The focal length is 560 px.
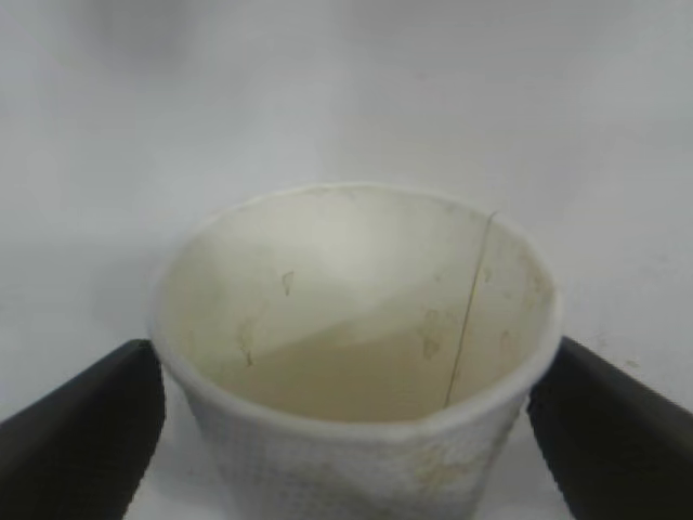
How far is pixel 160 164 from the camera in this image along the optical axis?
165mm

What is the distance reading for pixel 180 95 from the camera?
0.156 metres

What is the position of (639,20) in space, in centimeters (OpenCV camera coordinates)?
(6.2, -4.9, 12.3)

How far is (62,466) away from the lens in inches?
3.04

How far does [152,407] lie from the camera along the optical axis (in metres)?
0.109

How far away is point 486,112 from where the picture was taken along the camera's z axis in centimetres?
14.1

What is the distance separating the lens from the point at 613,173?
139 millimetres

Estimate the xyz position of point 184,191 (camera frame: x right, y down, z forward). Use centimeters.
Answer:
(-5.1, -1.6, 16.8)

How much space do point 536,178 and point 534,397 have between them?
0.187ft

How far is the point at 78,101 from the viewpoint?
161mm

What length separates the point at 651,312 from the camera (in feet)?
0.495

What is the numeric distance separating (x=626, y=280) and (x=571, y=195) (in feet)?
0.091

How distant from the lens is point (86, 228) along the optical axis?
180 mm

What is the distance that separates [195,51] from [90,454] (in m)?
0.106

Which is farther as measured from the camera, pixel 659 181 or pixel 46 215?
pixel 46 215

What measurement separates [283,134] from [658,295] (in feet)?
0.358

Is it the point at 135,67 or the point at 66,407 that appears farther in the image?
the point at 135,67

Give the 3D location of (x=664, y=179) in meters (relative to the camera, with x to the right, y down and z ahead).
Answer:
(0.075, -0.016, 0.137)

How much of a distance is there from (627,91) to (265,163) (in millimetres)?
93

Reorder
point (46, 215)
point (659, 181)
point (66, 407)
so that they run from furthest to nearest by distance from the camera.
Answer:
point (46, 215)
point (659, 181)
point (66, 407)

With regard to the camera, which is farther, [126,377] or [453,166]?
[453,166]

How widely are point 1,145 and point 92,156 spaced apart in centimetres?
3.0

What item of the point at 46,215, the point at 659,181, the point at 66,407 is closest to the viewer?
the point at 66,407
